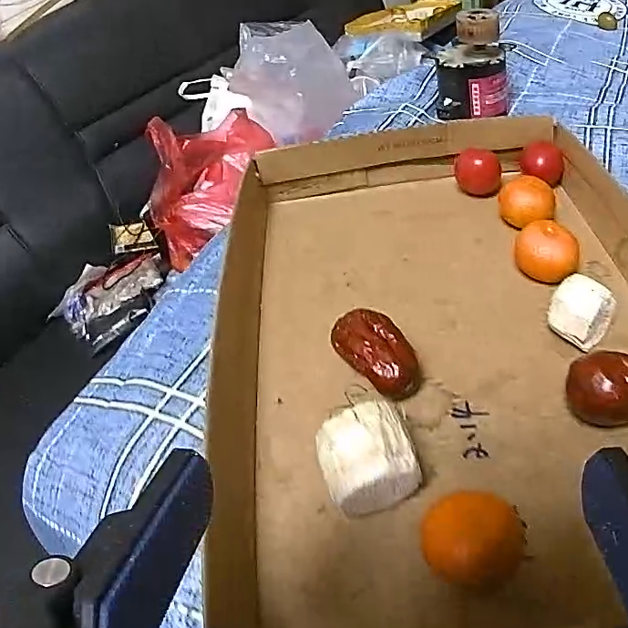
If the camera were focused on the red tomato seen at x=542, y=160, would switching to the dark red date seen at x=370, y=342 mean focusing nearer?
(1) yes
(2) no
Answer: 1
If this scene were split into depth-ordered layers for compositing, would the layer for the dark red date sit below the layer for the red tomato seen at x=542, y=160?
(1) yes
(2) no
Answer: 2
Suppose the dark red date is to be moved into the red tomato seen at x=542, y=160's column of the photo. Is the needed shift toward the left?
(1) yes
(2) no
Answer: 2
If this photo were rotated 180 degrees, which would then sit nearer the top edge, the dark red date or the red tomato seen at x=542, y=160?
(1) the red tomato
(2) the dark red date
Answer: 2
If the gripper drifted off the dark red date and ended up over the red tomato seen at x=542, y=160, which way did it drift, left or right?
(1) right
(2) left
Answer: 1
